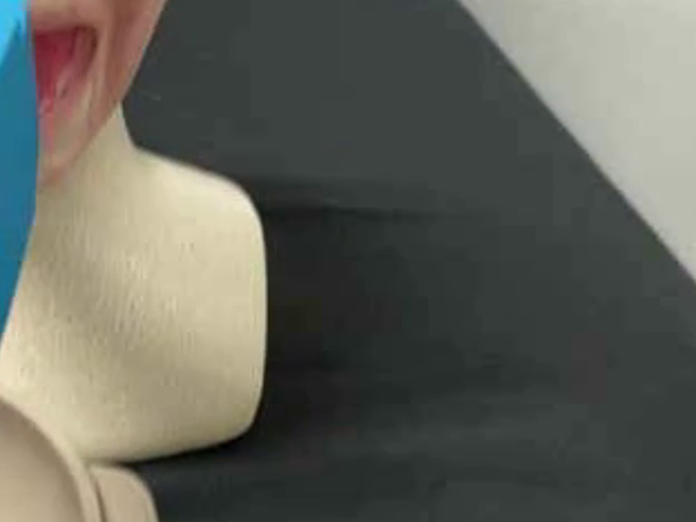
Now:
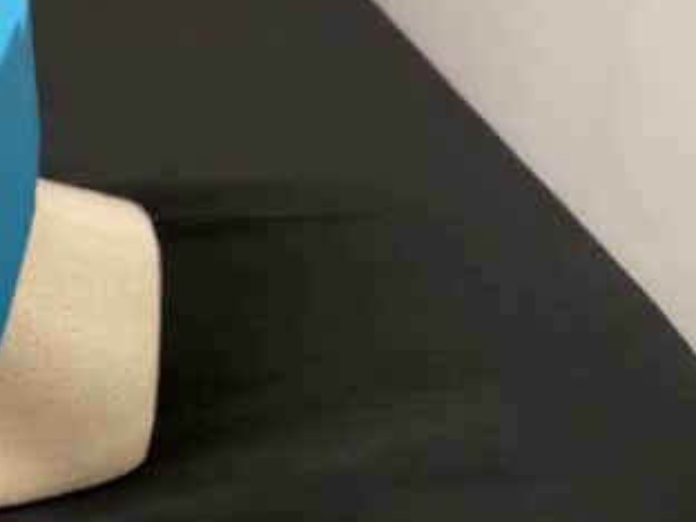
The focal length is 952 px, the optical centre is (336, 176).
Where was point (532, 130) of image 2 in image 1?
[625, 152]
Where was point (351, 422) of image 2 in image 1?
[435, 414]
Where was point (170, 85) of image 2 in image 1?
[273, 80]
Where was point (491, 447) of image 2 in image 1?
[570, 452]
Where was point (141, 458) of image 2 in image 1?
[247, 425]
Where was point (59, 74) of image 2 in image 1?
[169, 60]
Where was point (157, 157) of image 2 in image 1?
[258, 146]
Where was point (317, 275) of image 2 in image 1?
[408, 273]
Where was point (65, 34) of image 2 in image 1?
[176, 23]
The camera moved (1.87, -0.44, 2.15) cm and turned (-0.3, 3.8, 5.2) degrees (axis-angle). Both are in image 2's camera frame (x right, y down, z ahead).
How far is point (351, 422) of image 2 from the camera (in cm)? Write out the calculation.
Same point in image 1: (435, 414)
Lens distortion: small
With the camera's turn undone = (435, 414) rotated by (0.3, -3.8, -5.2) degrees = (392, 400)
Disparity in x = 392 − 351 = 41 px
Pixels from centre = 392 − 336 = 56 px
Depth = (focal length × move right − pixels from centre × move ahead) / disparity = (952 × 1.87 − 56 × 2.15) / 41 = (1780.24 − 120.4) / 41 = 1659.84 / 41 = 40.5 cm
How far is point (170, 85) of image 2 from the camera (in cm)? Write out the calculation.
Same point in image 1: (273, 80)
Lens distortion: small
With the camera's turn undone = (273, 80) rotated by (0.3, -3.8, -5.2) degrees = (200, 83)
Disparity in x = 200 − 170 = 30 px
Pixels from centre = 200 − 336 = -136 px
Depth = (focal length × move right − pixels from centre × move ahead) / disparity = (952 × 1.87 − (-136) × 2.15) / 30 = (1780.24 − (-292.4)) / 30 = 2072.64 / 30 = 69.1 cm
